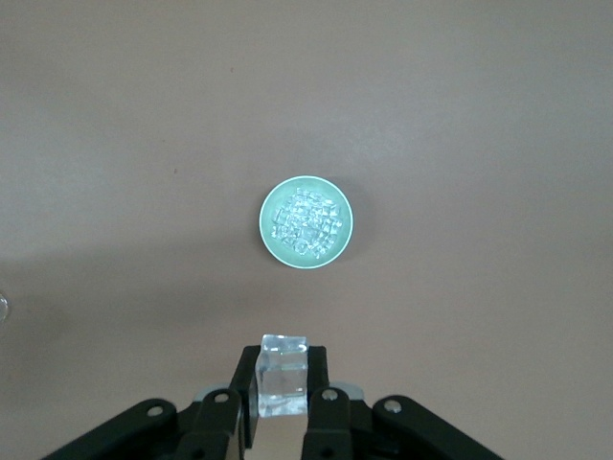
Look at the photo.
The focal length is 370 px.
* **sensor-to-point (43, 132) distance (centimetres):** 56.5
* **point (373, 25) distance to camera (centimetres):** 54.6
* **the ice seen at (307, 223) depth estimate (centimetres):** 56.1
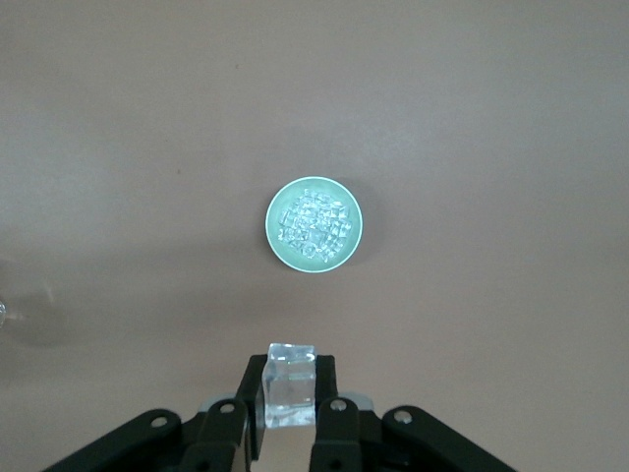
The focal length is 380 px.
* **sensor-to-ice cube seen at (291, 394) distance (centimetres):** 13.6
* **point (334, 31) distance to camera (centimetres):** 54.1
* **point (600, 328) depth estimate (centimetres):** 60.6
